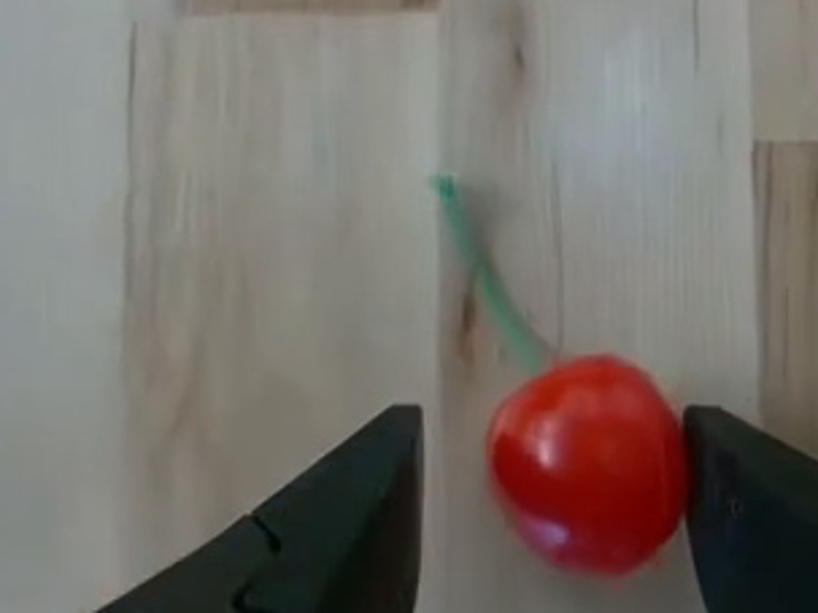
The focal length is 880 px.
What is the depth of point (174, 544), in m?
0.120
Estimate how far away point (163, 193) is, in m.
0.122
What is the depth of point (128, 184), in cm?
12.2
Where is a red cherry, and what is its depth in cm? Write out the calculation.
Location: (584, 463)
Endpoints: (588, 357), (588, 571)
Apparent size = 571 - 357 = 214 px
Real size: about 2.6 cm
Depth = focal length * real size / apparent size = 880 * 2.6 / 214 = 10.7 cm
